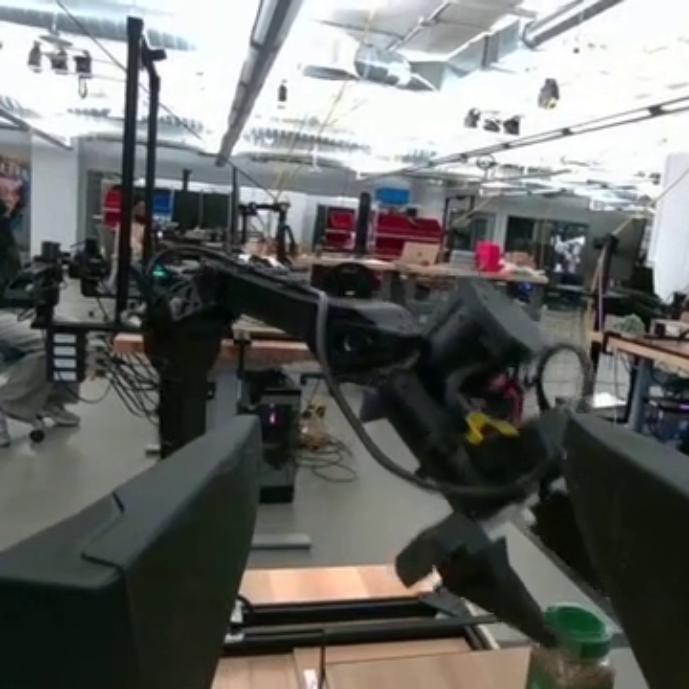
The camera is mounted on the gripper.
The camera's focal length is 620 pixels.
Input: How far does the TCP still need to travel forward to reach the level of the lid? Reply in plain English.
Output: Ignoring sideways offset, the lid is ahead of the fingertips along the gripper's axis by 22.9 centimeters.
Input: in gripper-cam coordinates, is the lid an up move or a down move? Reply in plain English.
Output: In image space, the end effector points at the lid after moving down.
Input: Is the lid found on the right side of the jaws from the camera's view?
Output: Yes
